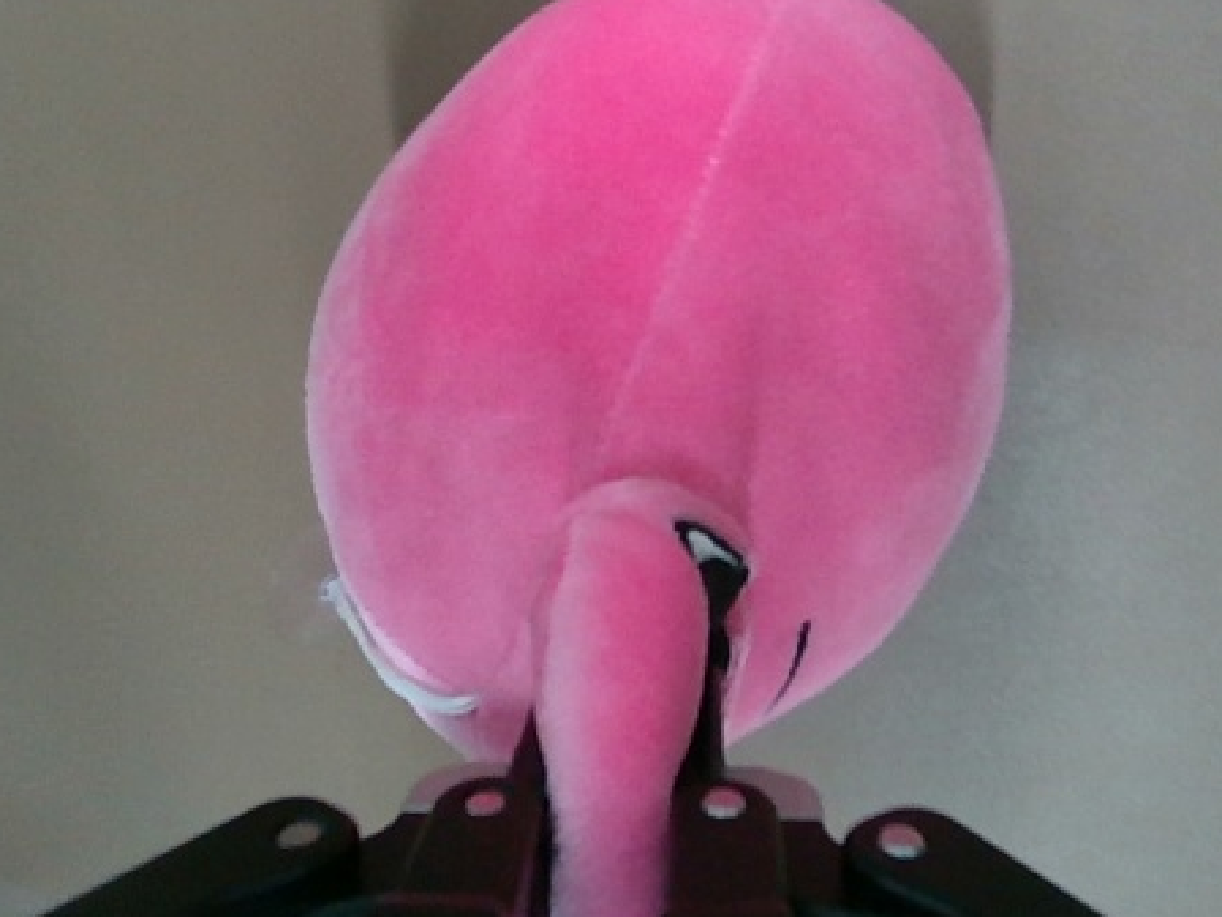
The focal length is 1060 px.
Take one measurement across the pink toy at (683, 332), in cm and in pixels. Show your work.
Real size ~ 14.0 cm
Edges: (426, 717), (894, 18)
Size in the image = sqrt((894 - 426)**2 + (717 - 18)**2) = 841 px
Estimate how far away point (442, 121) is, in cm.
17.8
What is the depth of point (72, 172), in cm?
31.6
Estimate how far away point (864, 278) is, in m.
0.163
